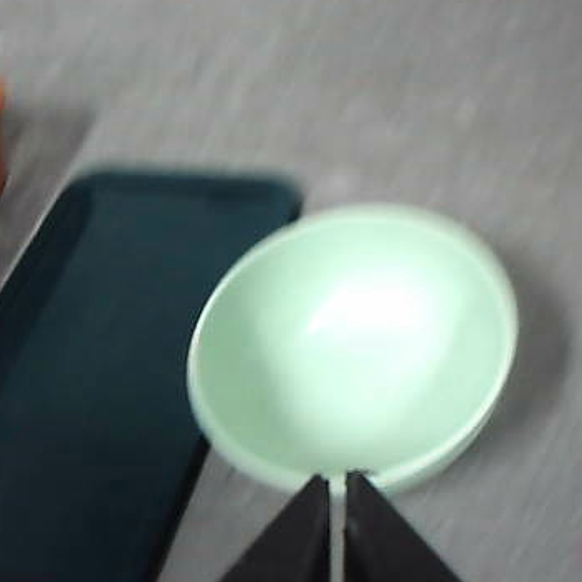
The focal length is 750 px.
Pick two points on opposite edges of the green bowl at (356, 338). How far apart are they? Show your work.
Actual size ~ 13.6 cm
Edge pixels: (190, 349), (513, 349)
Size in pixels = 513 - 190 = 323 px
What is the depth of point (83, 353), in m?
0.405
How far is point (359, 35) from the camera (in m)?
0.511
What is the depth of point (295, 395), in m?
0.367
